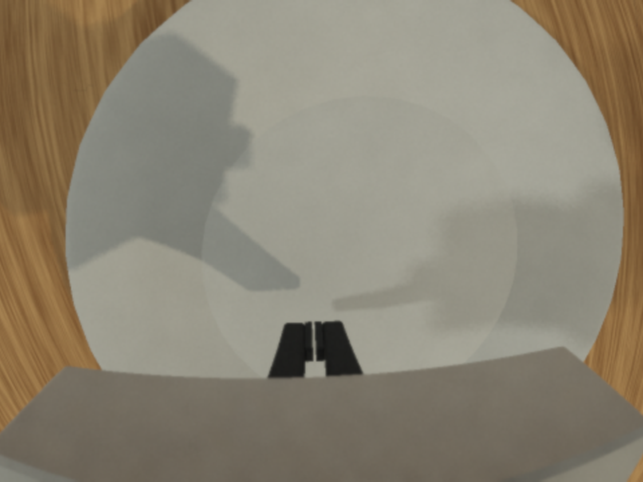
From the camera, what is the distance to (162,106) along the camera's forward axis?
3.71 inches

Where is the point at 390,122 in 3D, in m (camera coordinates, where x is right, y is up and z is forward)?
(0.022, 0.038, 0.111)

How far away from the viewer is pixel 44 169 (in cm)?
10.9

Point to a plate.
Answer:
(343, 190)

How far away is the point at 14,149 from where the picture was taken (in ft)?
0.347

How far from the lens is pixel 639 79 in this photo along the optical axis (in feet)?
0.373

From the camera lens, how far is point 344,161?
113mm

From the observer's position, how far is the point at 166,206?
0.352ft

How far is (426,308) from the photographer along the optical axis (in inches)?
4.97

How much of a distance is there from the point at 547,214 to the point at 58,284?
7.56 inches

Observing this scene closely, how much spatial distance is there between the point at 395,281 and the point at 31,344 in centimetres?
16.3

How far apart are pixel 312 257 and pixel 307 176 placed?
2.7 cm

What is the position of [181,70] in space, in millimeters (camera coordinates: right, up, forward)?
(-40, 49, 91)

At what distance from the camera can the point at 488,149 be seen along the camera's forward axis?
4.48 inches

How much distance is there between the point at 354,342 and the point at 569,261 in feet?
0.292
